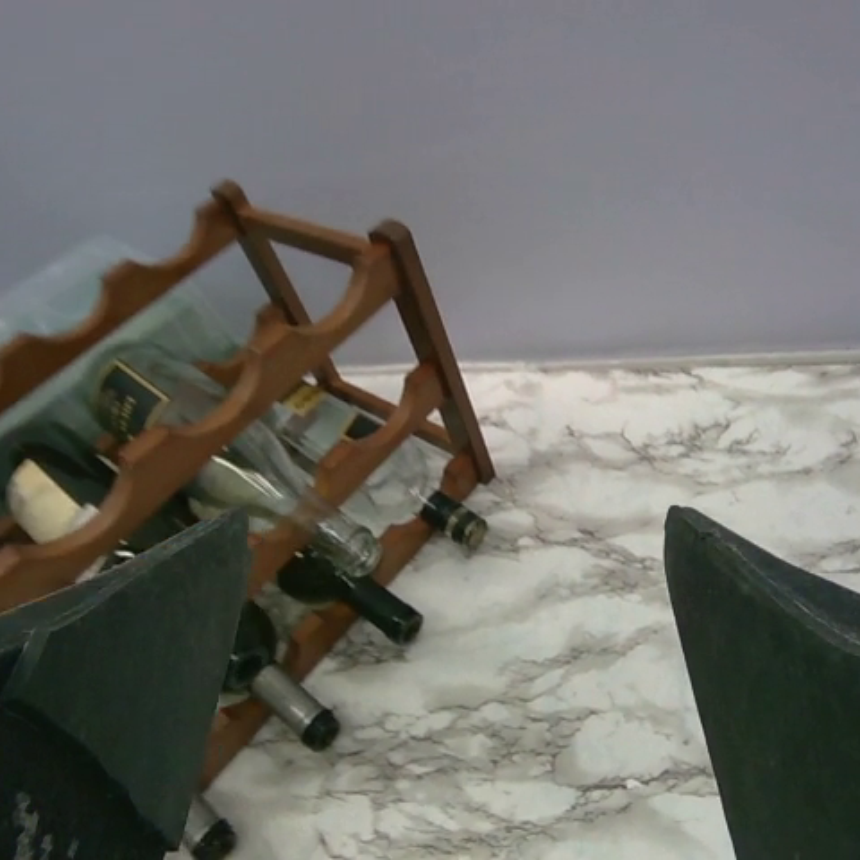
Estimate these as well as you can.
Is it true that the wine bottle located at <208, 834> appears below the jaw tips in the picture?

yes

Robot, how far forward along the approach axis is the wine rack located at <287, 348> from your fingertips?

0.233 m

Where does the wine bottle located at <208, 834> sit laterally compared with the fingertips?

0.175 m to the left

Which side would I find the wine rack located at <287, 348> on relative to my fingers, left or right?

left

